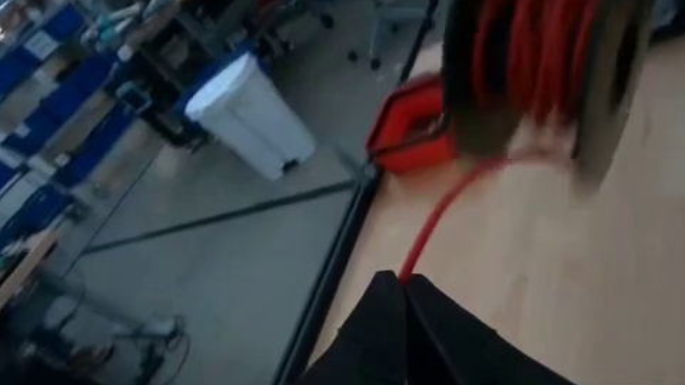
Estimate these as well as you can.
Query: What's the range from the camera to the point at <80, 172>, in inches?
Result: 193.5 in.
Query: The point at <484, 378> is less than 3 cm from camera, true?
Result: No.
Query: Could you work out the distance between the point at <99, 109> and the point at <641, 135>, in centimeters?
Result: 545.3 cm.
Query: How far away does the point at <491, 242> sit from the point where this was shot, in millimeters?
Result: 408 mm.
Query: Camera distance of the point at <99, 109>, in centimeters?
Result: 499.5 cm.
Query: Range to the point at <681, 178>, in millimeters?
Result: 331 mm.
